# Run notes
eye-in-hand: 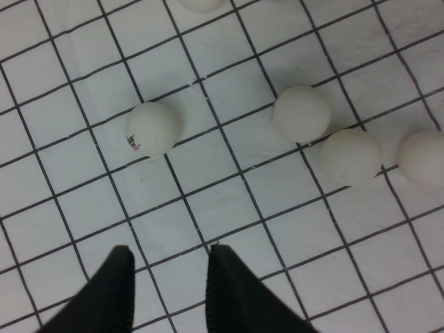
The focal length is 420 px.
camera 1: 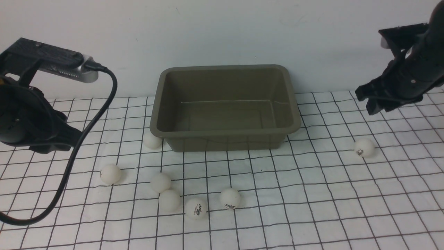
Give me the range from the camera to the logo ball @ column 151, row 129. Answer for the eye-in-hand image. 11.3 inches
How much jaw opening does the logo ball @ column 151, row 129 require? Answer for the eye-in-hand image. 1.6 inches
